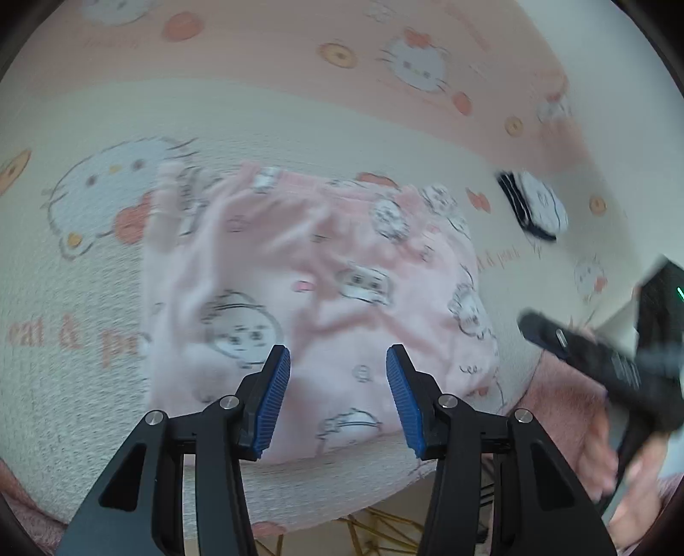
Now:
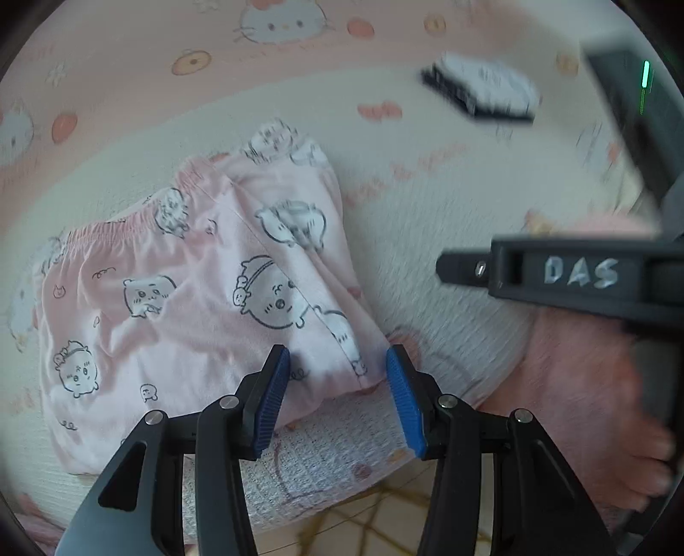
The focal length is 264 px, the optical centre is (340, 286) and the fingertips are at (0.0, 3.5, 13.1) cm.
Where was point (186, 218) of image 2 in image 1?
[407, 234]
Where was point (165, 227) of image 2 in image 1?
[380, 229]
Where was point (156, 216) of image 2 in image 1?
[371, 215]
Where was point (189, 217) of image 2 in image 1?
[409, 235]
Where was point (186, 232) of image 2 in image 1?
[399, 244]
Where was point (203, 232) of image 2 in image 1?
[416, 253]
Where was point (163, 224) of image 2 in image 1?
[377, 226]
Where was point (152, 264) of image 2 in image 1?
[371, 257]
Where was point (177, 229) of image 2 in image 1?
[392, 237]
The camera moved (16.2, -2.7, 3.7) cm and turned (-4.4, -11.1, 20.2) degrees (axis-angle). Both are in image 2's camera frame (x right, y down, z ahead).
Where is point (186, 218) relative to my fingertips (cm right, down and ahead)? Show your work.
Same point in image 1: (407, 234)
Lens distortion: too large to triangulate
Depth by eye: about 14.6 cm
Right of the camera: about -10.0 cm
Down from the camera: about -4.4 cm
Offset = (right, down, depth) - fingertips = (-10.0, -4.4, 14.6) - (0.0, 3.5, 13.1) = (-10.0, -7.9, 1.5) cm
Between the fingers? no
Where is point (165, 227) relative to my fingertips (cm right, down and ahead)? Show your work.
Same point in image 1: (380, 229)
Lens distortion: too large to triangulate
Depth by eye: about 14.6 cm
Right of the camera: about -11.8 cm
Down from the camera: about -4.0 cm
Offset = (right, down, depth) - fingertips = (-11.8, -4.0, 14.6) - (0.0, 3.5, 13.1) = (-11.8, -7.5, 1.5) cm
Between the fingers? no
